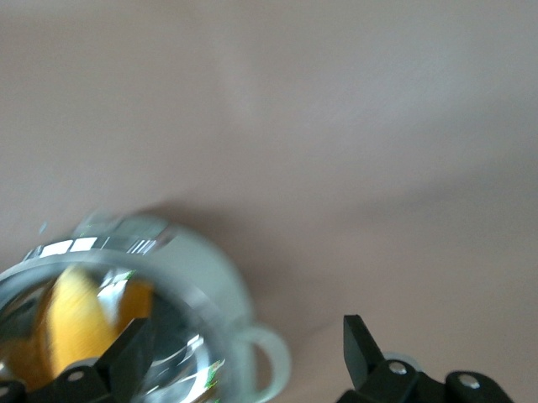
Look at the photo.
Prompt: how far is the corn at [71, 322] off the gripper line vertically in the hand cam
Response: down: 4.7 centimetres

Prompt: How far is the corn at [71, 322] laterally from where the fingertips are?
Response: left: 14.8 centimetres

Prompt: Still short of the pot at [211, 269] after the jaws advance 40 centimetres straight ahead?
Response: no

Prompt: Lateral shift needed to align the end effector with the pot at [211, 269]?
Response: left: 5.1 centimetres

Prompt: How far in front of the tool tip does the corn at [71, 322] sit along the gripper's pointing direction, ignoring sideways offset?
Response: approx. 9.0 centimetres

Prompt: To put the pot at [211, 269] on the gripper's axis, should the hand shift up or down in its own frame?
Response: down

